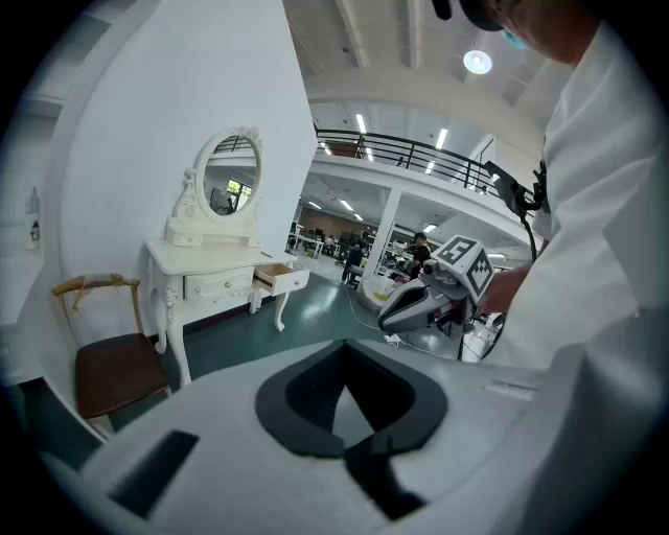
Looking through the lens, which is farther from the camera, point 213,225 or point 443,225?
point 443,225

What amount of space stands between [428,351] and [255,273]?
2448 millimetres

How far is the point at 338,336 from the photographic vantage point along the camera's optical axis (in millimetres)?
1785

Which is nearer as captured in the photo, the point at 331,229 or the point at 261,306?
the point at 261,306

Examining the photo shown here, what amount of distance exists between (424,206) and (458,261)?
13.547 feet

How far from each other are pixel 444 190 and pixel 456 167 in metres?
0.86

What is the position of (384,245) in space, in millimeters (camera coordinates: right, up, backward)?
(1027, 484, -3417)

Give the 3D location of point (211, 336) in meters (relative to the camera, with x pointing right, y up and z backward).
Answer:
(-1.114, -0.622, -1.107)

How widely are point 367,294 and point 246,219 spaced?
247.2cm

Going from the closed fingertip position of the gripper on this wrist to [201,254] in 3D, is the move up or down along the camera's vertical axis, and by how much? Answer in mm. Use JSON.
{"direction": "up", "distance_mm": 123}

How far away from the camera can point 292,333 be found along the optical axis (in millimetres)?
1568

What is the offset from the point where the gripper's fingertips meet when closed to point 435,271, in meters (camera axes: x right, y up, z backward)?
(0.151, 0.046, -0.125)

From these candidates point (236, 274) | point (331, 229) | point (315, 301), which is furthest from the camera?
point (331, 229)

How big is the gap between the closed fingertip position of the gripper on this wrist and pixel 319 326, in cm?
189.6

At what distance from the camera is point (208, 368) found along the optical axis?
33.24 inches

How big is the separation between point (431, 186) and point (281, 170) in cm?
311.8

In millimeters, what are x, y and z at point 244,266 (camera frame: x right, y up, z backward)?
(-575, -2, -884)

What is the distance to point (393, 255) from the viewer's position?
11.859ft

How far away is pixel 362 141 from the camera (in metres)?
3.43

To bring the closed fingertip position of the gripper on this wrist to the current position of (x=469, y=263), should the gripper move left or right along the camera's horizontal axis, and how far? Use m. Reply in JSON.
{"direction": "right", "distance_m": 0.169}

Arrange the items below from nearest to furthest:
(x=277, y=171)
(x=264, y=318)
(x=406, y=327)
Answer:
(x=406, y=327), (x=277, y=171), (x=264, y=318)

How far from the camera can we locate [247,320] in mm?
1496

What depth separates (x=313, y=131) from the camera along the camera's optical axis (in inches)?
61.49

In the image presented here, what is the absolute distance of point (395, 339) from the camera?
2098 millimetres

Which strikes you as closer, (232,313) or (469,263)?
(469,263)

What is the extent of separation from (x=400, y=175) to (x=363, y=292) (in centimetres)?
267.8

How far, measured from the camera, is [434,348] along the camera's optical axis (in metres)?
2.10
